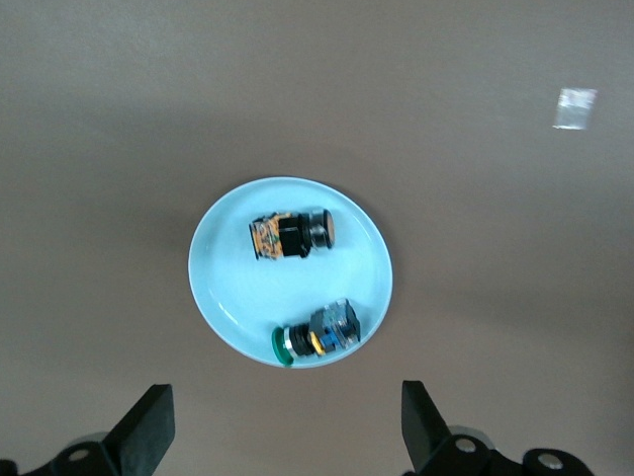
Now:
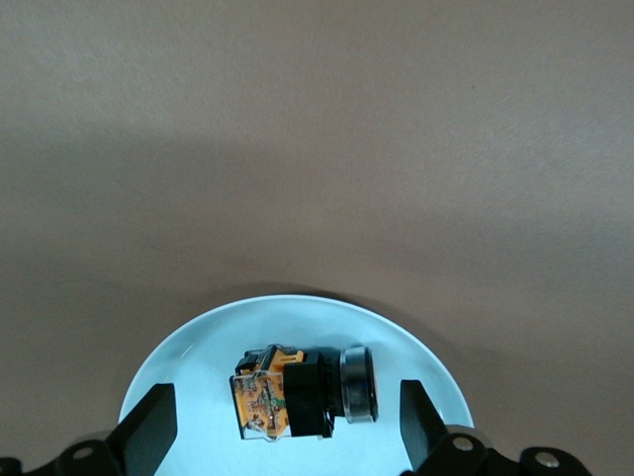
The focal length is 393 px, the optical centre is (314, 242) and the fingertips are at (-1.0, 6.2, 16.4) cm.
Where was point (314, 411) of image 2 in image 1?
[295, 242]
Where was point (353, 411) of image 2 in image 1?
[316, 242]
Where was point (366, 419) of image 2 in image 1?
[324, 248]
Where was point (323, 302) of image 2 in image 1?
[303, 182]
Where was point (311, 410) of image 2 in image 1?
[294, 241]
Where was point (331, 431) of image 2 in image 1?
[305, 255]
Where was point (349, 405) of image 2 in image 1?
[314, 238]
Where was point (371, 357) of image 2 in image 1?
[327, 214]
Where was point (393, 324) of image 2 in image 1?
[343, 195]
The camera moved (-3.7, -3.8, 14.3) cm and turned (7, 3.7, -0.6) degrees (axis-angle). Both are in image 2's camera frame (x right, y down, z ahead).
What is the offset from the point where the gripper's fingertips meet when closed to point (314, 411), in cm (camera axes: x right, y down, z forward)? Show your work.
Match in image 1: (295, 242)
Lens distortion: small
Corrected for the turn = (295, 242) rotated by (-7, -3.7, 0.6) degrees = (269, 290)
Shift in y = 290 - 411 = -121 px
Pixels from centre = 290 - 242 = 48 px
Depth = (focal length × move down - pixels from centre × move ahead) / shift = (393 × (-3.8) - 48 × 14.3) / (-121) = (-1493.4 - 686.4) / (-121) = -2179.8 / (-121) = 18.0 cm
Right of the camera = (x - centre x) × depth / focal length = (314 - 314) × 18.0 / 393 = 0.0 cm
Down from the camera = (y - centre y) × depth / focal length = (411 - 242) × 18.0 / 393 = 7.7 cm
Offset = (right, down, depth) - fingertips = (0.0, 7.7, 18.0) - (-1.0, 6.2, 16.4) = (1.0, 1.5, 1.6) cm
Between the fingers? maybe
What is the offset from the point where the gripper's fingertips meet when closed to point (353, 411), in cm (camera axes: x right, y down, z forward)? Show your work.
Match in image 1: (316, 242)
Lens distortion: small
Corrected for the turn = (316, 242) rotated by (-7, -3.7, 0.6) degrees = (290, 290)
Shift in y = 290 - 411 = -121 px
Pixels from centre = 290 - 242 = 48 px
Depth = (focal length × move down - pixels from centre × move ahead) / shift = (393 × (-3.8) - 48 × 14.3) / (-121) = (-1493.4 - 686.4) / (-121) = -2179.8 / (-121) = 18.0 cm
Right of the camera = (x - centre x) × depth / focal length = (353 - 314) × 18.0 / 393 = 1.8 cm
Down from the camera = (y - centre y) × depth / focal length = (411 - 242) × 18.0 / 393 = 7.7 cm
Offset = (right, down, depth) - fingertips = (1.8, 7.7, 18.0) - (-1.0, 6.2, 16.4) = (2.8, 1.5, 1.6) cm
Between the fingers? maybe
